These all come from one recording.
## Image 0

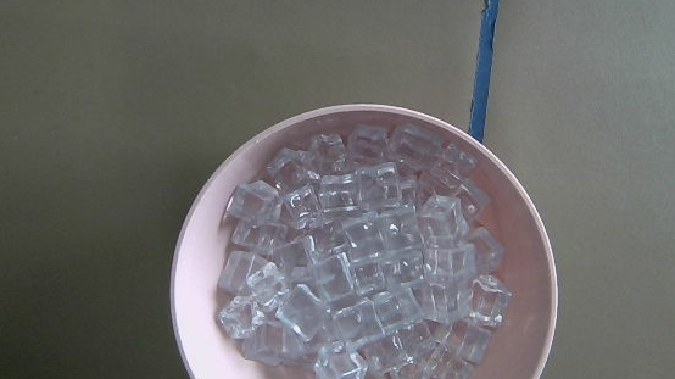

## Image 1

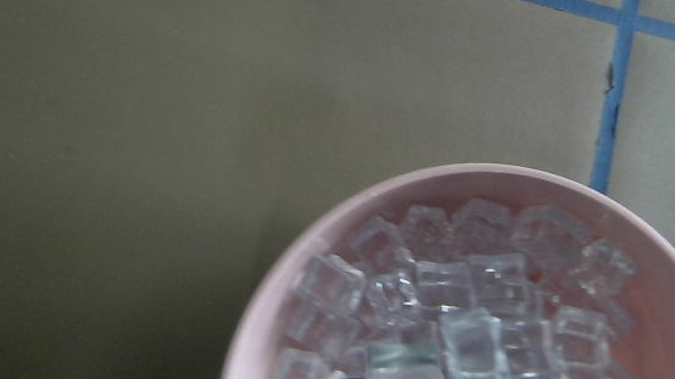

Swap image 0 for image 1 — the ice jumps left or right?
right
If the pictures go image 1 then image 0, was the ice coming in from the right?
yes
